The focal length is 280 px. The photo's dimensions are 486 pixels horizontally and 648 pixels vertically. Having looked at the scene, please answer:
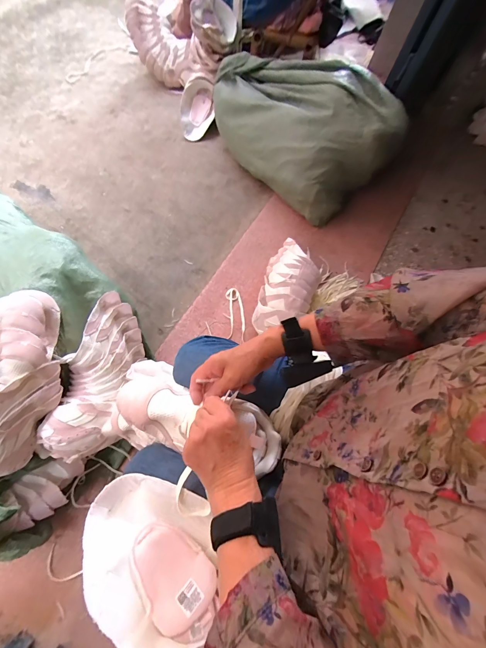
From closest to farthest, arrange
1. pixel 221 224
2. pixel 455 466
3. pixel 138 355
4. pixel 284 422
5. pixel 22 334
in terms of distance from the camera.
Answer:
pixel 455 466
pixel 284 422
pixel 22 334
pixel 138 355
pixel 221 224

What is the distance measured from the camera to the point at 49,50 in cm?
164.3

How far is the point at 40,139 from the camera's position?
133.4 cm

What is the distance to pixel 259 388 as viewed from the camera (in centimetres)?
46.1

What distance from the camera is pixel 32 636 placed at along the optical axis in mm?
656

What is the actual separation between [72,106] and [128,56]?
51.2 cm

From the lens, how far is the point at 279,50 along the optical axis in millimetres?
1415

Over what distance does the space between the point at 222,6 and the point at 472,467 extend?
1770mm

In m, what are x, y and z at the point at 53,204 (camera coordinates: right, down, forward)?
(-0.798, -0.503, 1.188)

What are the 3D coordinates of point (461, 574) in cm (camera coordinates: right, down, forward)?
(11.7, 13.5, 15.1)

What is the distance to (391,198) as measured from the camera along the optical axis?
3.893ft

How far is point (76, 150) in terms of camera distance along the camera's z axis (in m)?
1.302

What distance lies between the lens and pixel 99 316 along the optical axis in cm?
68.5

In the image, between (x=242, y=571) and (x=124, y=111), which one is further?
(x=124, y=111)

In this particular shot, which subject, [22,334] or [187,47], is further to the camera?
[187,47]

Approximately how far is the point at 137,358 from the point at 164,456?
1.360ft

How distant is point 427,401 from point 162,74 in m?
1.882

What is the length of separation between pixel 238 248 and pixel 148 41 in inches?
47.73

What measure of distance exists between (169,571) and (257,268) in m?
0.900

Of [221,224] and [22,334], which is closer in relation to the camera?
[22,334]

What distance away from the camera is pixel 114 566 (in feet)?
1.113

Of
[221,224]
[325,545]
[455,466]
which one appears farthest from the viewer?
[221,224]

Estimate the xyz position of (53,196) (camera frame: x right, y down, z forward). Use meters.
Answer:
(-0.811, -0.546, 1.207)
